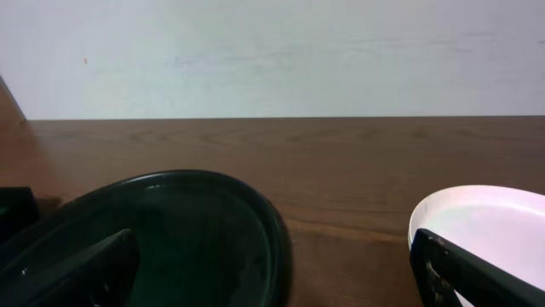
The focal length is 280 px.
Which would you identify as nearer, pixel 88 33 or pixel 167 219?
pixel 167 219

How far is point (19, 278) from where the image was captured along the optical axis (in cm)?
31.8

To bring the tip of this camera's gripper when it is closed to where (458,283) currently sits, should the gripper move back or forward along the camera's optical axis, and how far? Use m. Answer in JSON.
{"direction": "back", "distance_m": 0.023}

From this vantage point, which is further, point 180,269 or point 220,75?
point 220,75

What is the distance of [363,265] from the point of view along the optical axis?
0.907 ft

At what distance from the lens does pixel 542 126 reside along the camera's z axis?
0.451m

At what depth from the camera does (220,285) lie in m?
0.277

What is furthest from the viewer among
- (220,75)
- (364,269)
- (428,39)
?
(220,75)

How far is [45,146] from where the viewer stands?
66.6cm

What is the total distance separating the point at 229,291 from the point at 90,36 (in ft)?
2.263

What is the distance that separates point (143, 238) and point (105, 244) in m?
0.303

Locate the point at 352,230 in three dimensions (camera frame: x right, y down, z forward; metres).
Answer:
(0.095, 0.090, 0.317)

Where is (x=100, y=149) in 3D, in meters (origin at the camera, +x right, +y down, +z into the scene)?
(-0.371, -0.006, 0.603)

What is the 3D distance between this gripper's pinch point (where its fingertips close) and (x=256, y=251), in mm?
224

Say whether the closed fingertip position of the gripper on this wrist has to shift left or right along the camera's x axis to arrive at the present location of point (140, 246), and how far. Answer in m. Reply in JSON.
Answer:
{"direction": "left", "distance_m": 0.158}

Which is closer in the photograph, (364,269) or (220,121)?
(364,269)

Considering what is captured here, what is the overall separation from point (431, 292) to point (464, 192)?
0.914 ft

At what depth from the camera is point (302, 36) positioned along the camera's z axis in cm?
52.6

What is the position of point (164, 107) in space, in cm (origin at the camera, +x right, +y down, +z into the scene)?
(-27.0, -11.6, 70.7)

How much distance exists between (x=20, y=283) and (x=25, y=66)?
724 millimetres

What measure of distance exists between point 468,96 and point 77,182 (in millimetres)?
729

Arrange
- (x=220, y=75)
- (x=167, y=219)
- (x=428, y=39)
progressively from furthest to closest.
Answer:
(x=220, y=75) > (x=428, y=39) > (x=167, y=219)

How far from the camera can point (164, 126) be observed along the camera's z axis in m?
0.664

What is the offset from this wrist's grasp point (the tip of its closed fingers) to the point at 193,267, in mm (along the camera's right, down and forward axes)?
(-83, 91, 206)

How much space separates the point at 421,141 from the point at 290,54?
11.46 inches

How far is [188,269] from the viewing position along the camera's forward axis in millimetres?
299

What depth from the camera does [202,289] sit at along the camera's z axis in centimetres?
27.6
